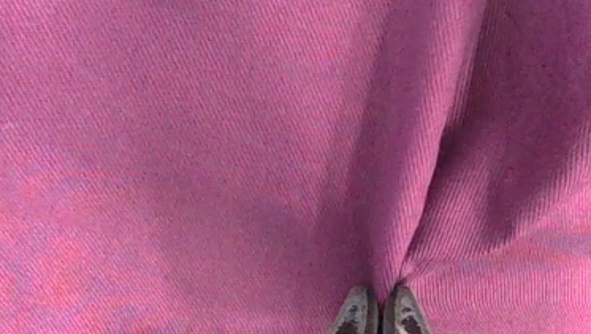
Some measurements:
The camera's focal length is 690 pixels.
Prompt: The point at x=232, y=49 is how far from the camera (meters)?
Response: about 0.131m

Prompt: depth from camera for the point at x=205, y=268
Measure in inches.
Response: about 5.7in

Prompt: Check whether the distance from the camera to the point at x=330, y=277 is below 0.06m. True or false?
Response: false

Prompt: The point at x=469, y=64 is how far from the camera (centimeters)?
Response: about 13.0cm

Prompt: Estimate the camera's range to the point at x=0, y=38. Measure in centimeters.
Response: about 12.9cm

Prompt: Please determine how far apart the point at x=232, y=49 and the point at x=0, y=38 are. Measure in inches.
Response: about 1.6in

